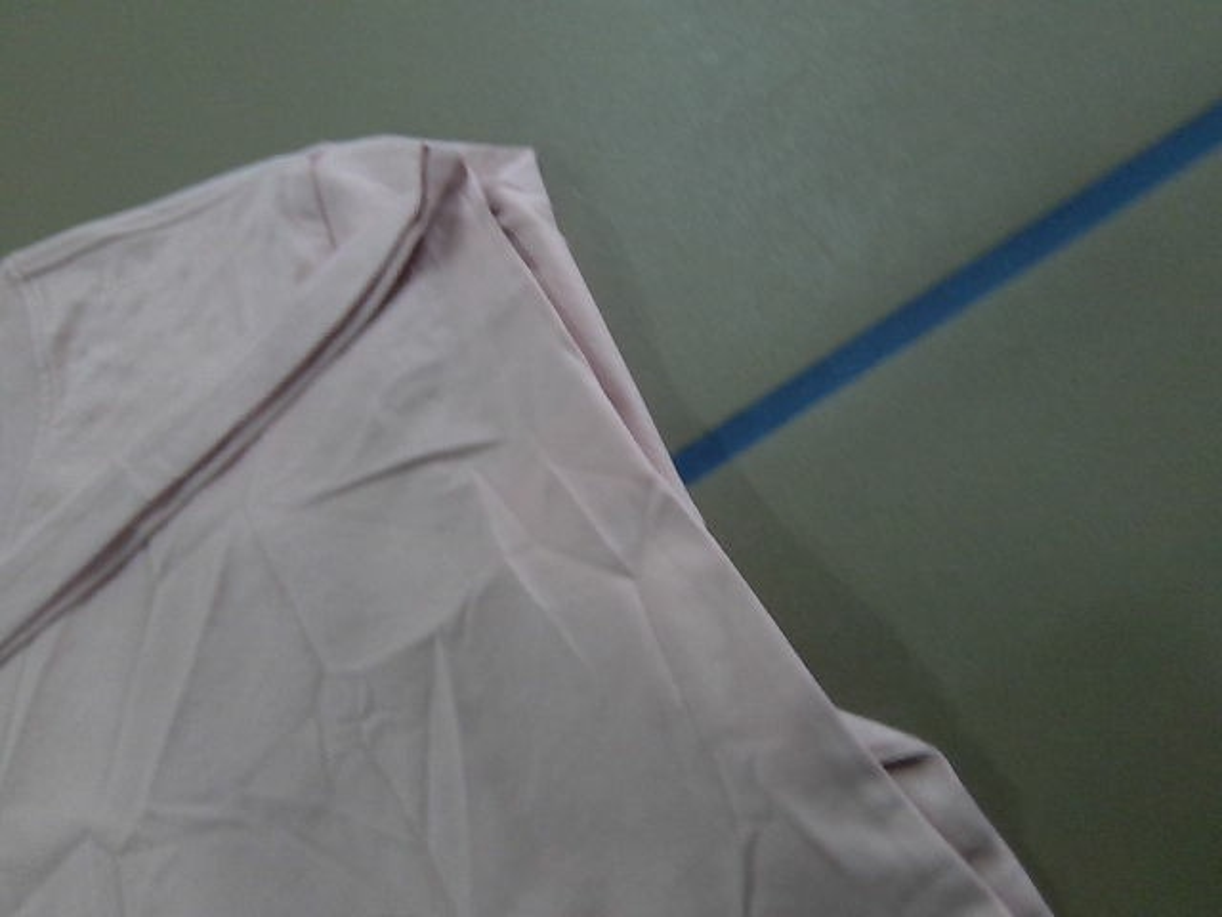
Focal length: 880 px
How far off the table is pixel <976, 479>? around 0.0 inches
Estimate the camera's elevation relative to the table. around 8.8 inches
